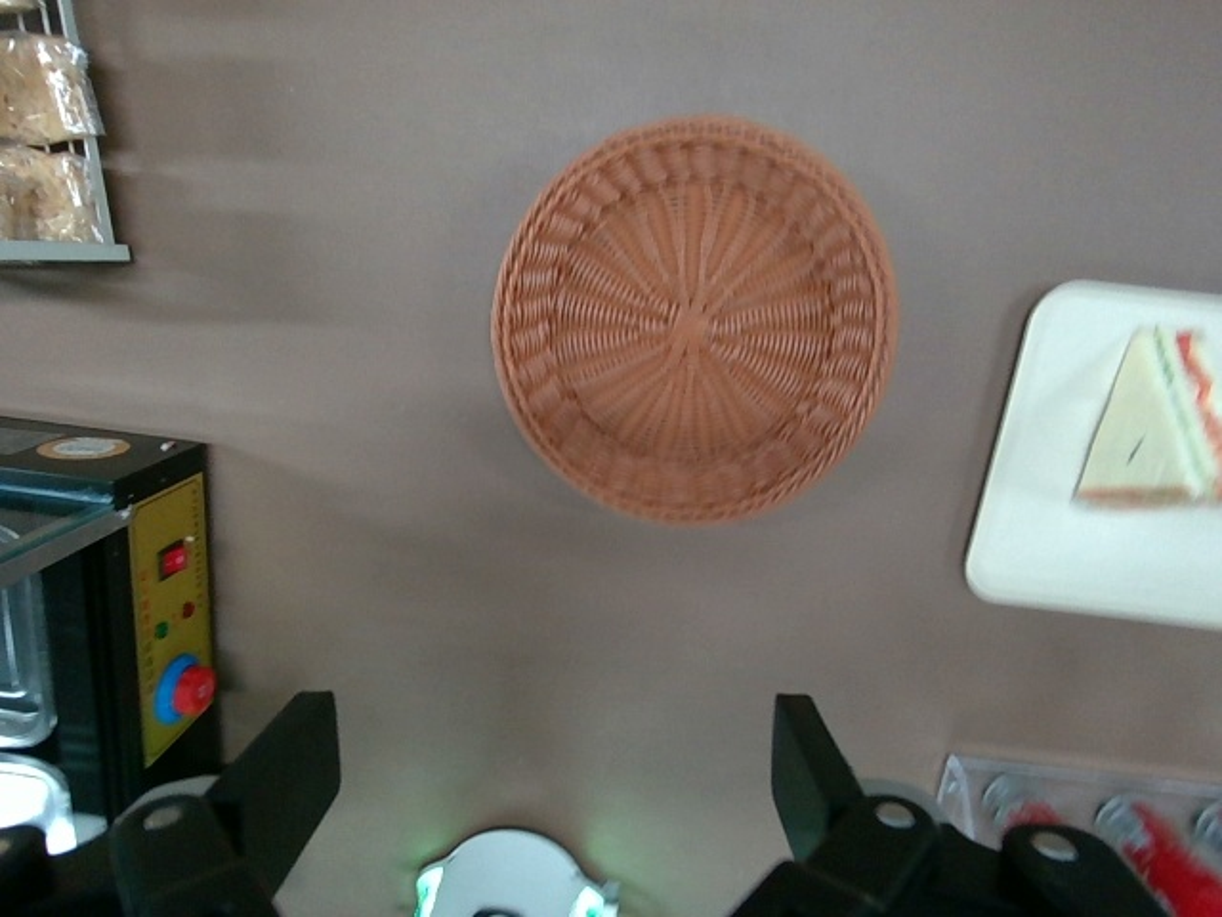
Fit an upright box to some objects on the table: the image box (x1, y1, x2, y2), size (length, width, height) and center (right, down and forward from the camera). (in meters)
round wicker basket: [493, 117, 897, 523]; [0.284, 0.283, 0.060]; [0.061, -0.096, 0.566] m

